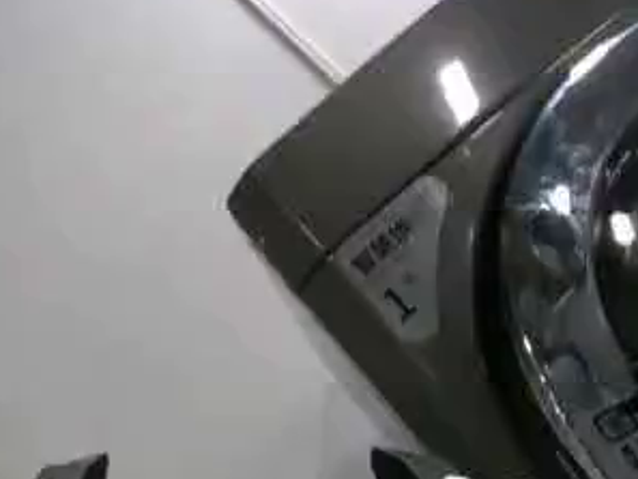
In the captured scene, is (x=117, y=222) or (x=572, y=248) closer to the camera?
(x=572, y=248)

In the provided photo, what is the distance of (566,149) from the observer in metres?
0.671

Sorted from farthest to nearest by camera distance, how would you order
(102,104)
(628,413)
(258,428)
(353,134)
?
(102,104) > (258,428) > (353,134) > (628,413)

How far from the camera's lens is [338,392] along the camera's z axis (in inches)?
55.74

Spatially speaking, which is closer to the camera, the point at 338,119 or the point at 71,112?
the point at 338,119

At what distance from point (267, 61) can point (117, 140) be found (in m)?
0.408

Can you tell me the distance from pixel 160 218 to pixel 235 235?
0.191 m

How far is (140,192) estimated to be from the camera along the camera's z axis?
1650 mm

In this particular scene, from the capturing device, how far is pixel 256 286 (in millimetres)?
1520

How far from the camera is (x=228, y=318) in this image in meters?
1.503

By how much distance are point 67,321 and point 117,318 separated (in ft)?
0.407

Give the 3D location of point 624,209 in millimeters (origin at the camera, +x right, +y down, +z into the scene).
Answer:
(288, -26, 734)

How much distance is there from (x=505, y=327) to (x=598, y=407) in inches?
3.74

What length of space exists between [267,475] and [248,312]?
0.342 meters

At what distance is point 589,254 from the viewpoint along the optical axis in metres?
0.640

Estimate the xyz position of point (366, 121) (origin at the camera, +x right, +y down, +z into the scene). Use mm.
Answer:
(43, -116, 739)

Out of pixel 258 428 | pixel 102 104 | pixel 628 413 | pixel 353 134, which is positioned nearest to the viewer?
pixel 628 413

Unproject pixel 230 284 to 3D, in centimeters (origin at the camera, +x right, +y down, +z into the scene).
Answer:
(-19.5, 9.9, 153.1)

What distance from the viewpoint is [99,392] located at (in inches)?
58.51

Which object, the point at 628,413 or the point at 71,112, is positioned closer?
the point at 628,413

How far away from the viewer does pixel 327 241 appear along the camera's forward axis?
2.325 feet

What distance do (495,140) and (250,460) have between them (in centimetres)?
91.4

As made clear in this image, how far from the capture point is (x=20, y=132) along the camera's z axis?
177.6 cm
